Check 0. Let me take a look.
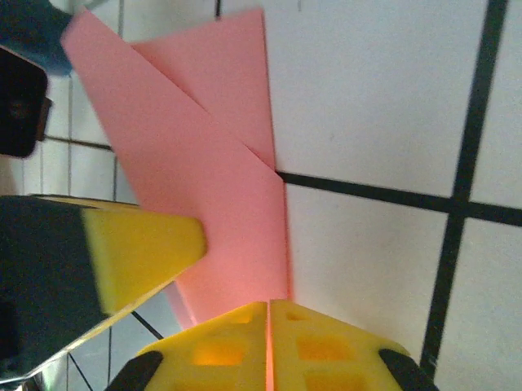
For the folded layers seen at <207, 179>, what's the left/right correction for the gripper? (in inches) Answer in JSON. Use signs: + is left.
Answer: {"left_in": 0.9}
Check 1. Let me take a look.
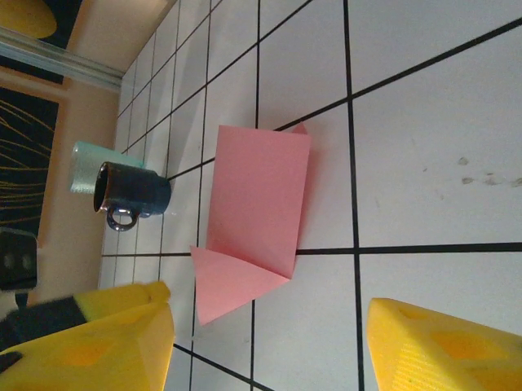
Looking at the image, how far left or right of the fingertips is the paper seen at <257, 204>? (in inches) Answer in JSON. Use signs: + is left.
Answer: {"left_in": 0.2}
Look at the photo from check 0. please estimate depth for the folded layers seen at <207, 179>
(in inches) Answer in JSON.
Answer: {"estimate_in": 5.0}
